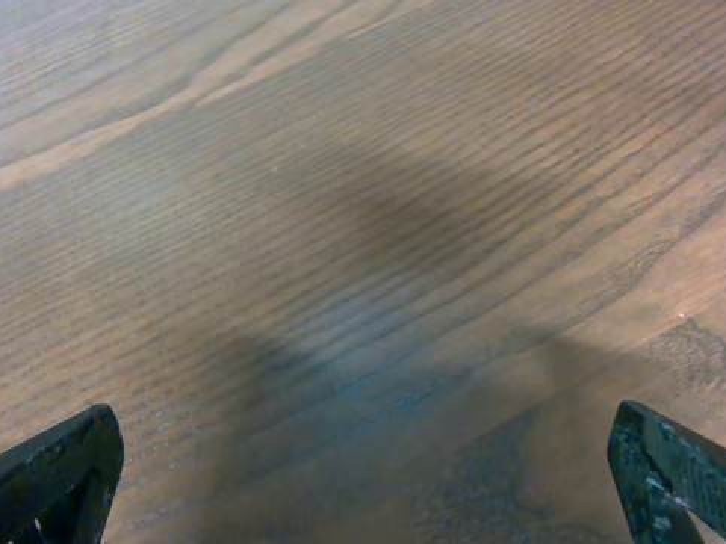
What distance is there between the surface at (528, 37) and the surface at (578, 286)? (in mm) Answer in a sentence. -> I'd say 123 millimetres.
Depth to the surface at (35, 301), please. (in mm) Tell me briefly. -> Depth: 183 millimetres.
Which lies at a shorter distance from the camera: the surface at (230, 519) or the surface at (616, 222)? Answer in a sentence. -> That would be the surface at (230, 519).
